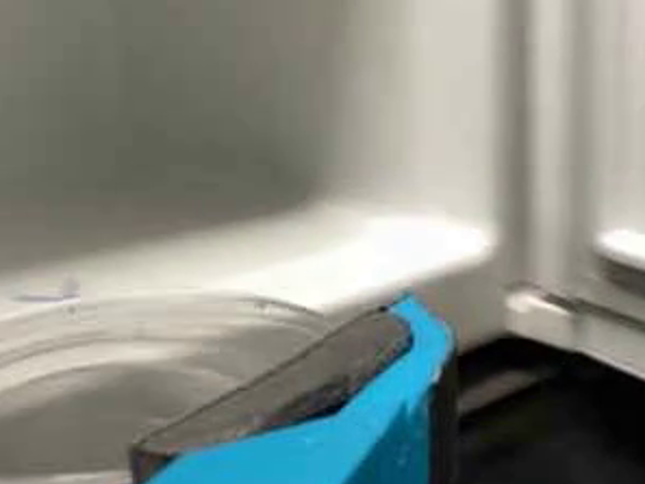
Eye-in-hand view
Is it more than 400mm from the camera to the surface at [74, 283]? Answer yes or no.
no
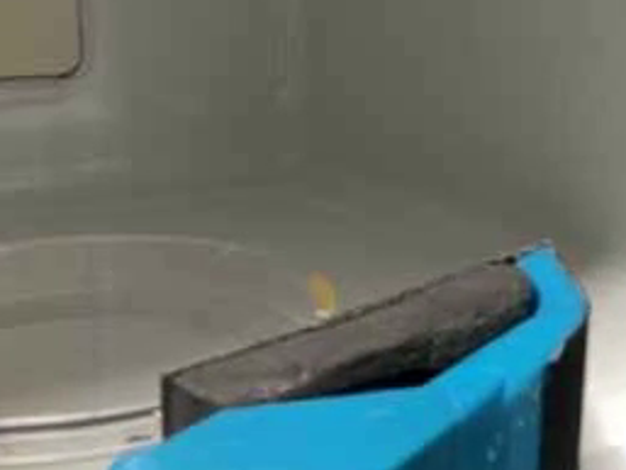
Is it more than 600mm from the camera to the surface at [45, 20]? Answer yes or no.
no
